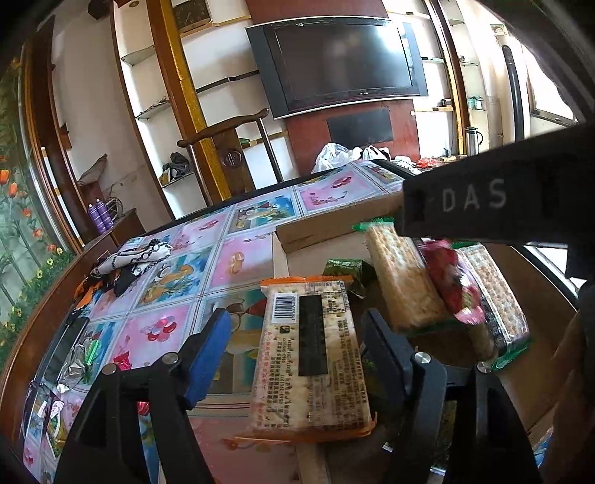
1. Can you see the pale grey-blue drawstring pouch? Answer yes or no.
No.
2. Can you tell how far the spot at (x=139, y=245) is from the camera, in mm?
515 millimetres.
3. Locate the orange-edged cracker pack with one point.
(x=310, y=357)
